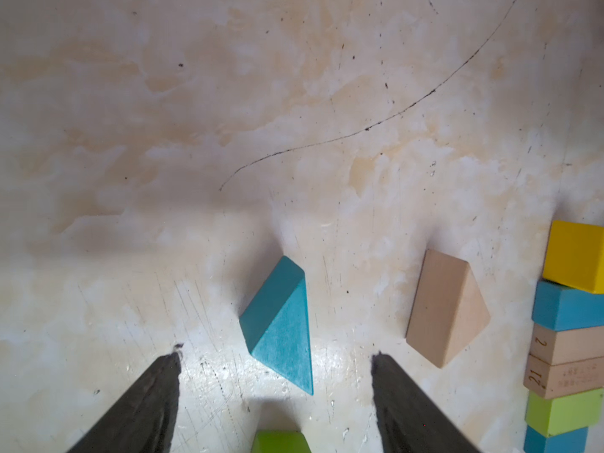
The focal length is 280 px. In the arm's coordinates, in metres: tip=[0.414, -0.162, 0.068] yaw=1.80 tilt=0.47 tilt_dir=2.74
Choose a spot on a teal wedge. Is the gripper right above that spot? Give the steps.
Teal wedge: at (277, 325)
Spot straight below the gripper: (245, 318)
Gap right in the image ≈ 0.012 m
Gap up in the image ≈ 0.002 m
Image right, in the arm's axes = (cos(yaw), sin(yaw)) = (cos(1.80), sin(1.80)) = (-0.227, 0.974)
Image up, in the arm's axes = (-sin(yaw), cos(yaw)) = (-0.974, -0.227)
Move = gap right · image right + gap up · image up = 0.012 · (-0.227, 0.974) + 0.002 · (-0.974, -0.227) = (-0.005, 0.011) m
New position = tip + move = (0.414, -0.162) + (-0.005, 0.011) = (0.409, -0.151) m
Length of the move = √((-0.005)² + 0.011²) = 0.012 m
Lined up (within 0.02 m)? 0.012 < 0.02, so yes
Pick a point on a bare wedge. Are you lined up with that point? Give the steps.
Bare wedge: at (445, 307)
Spot straight below the gripper: (245, 318)
Gap right in the image ≈ 0.113 m
Gap up in the image ≈ -0.006 m (as if seen from straight overhead; perspective puts the point's pixel above the landing spot)
Image right, in the arm's axes = (cos(yaw), sin(yaw)) = (cos(1.80), sin(1.80)) = (-0.227, 0.974)
Image up, in the arm's axes = (-sin(yaw), cos(yaw)) = (-0.974, -0.227)
Move = gap right · image right + gap up · image up = 0.113 · (-0.227, 0.974) + (-0.006) · (-0.974, -0.227) = (-0.020, 0.111) m
New position = tip + move = (0.414, -0.162) + (-0.020, 0.111) = (0.394, -0.051) m
Length of the move = √((-0.020)² + 0.111²) = 0.113 m
Lined up (within 0.02 m)? 0.113 ≥ 0.02, so no
